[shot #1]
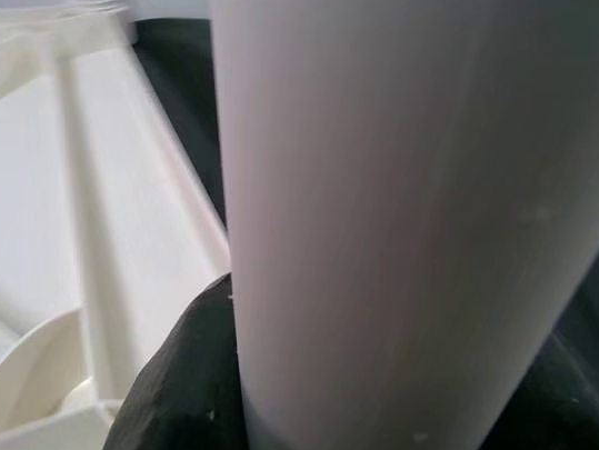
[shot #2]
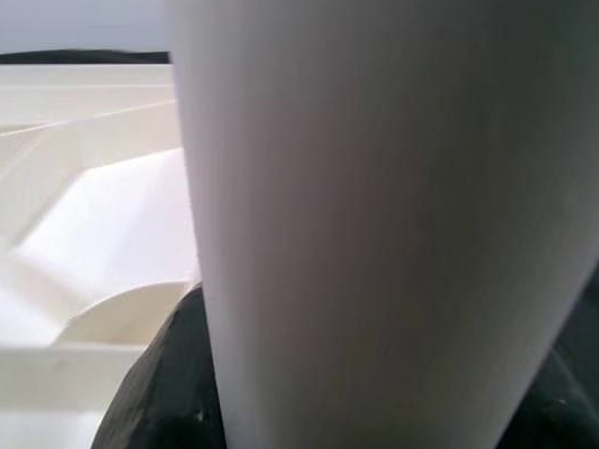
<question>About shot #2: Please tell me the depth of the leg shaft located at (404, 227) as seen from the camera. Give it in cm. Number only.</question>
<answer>4.9</answer>
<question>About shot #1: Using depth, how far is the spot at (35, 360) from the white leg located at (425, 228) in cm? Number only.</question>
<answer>12.5</answer>
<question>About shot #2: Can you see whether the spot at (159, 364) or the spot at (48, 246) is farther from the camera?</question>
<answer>spot at (48, 246)</answer>
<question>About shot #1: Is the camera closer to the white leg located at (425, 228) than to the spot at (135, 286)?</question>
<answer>yep</answer>
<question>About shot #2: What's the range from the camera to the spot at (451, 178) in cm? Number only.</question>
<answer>4.7</answer>
